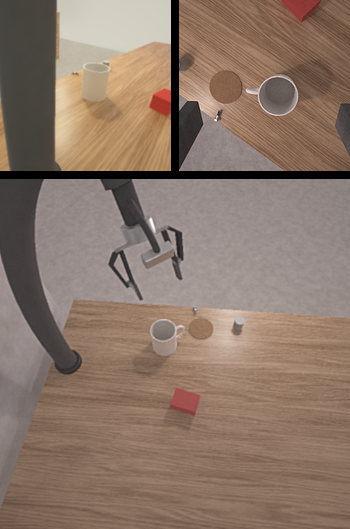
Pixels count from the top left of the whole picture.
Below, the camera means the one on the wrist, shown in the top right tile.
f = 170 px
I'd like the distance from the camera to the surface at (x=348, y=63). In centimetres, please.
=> 42.2 cm
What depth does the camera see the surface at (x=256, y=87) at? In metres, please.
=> 0.432 m
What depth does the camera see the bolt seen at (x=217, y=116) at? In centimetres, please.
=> 47.6 cm
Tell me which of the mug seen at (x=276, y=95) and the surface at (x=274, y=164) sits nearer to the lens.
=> the mug seen at (x=276, y=95)
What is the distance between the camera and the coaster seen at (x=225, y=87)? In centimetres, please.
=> 47.0 cm
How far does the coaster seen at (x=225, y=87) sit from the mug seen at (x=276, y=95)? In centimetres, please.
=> 14.4 cm
